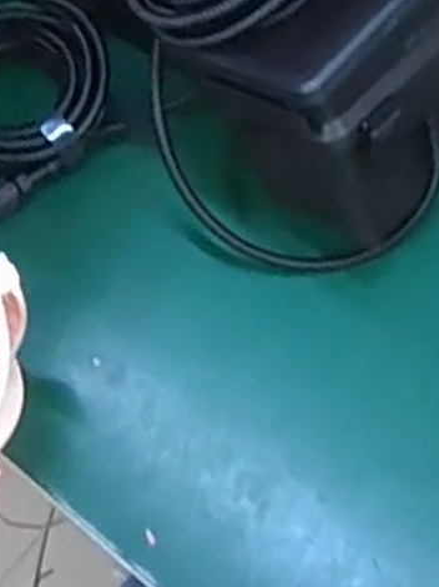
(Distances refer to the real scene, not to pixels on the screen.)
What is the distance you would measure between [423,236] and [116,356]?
189mm

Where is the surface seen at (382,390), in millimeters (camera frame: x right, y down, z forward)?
(89, 53, 507)

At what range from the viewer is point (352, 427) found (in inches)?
19.58

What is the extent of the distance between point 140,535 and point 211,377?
0.307 ft

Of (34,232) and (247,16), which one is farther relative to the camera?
(34,232)

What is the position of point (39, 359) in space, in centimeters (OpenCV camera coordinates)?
(-10.1, 3.7, 51.9)

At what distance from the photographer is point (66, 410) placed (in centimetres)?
50.7

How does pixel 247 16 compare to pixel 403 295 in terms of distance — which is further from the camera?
pixel 403 295

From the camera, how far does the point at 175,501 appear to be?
1.584ft

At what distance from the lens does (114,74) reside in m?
0.555

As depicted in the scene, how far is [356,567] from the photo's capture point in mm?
462

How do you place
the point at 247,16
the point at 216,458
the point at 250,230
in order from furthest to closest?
the point at 250,230
the point at 216,458
the point at 247,16

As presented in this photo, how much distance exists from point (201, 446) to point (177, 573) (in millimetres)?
67

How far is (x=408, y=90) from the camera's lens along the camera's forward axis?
1.485ft

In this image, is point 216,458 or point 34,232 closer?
point 216,458

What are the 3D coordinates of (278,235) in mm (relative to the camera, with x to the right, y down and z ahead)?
(35, -34, 542)

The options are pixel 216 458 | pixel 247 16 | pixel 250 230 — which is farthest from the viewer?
pixel 250 230

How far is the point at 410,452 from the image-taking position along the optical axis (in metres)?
0.493

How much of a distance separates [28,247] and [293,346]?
16.9cm

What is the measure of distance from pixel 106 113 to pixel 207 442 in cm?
20.8

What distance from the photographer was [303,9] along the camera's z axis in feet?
1.449

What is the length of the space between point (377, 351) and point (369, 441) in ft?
0.169

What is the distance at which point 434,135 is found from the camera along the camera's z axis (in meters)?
0.498
